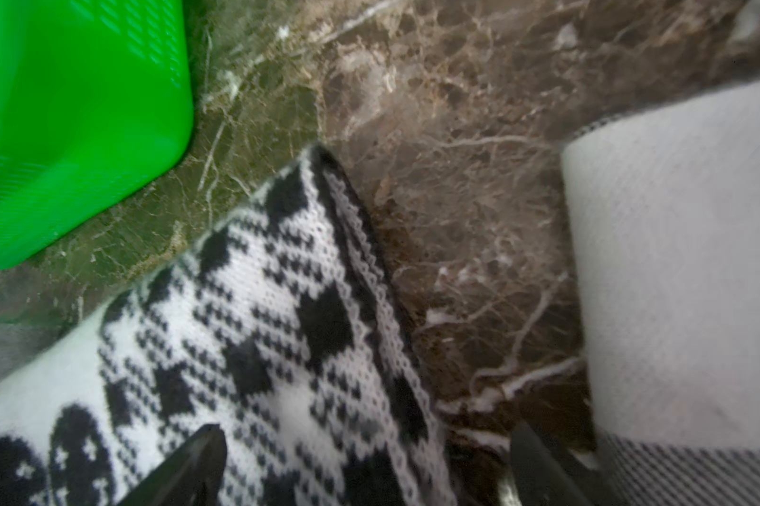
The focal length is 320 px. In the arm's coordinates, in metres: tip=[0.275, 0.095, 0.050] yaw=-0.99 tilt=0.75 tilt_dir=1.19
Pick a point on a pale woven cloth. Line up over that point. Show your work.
Pale woven cloth: at (701, 270)
Spot straight below the gripper: (412, 406)
Gap right in the image ≈ 0.081 m
Gap up in the image ≈ 0.047 m
Image right, in the arm's axes = (cos(yaw), sin(yaw)) = (cos(-0.99), sin(-0.99)) = (0.549, -0.836)
Image up, in the arm's axes = (-sin(yaw), cos(yaw)) = (0.836, 0.549)
Move = gap right * image right + gap up * image up = 0.081 * (0.549, -0.836) + 0.047 * (0.836, 0.549) = (0.084, -0.042) m
Target = tip + move = (0.275, 0.095) + (0.084, -0.042) = (0.359, 0.053) m
Distance to move = sqrt(0.084^2 + (-0.042)^2) = 0.094 m
Lined up before the move (within 0.02 m)? 0.094 >= 0.02, so no
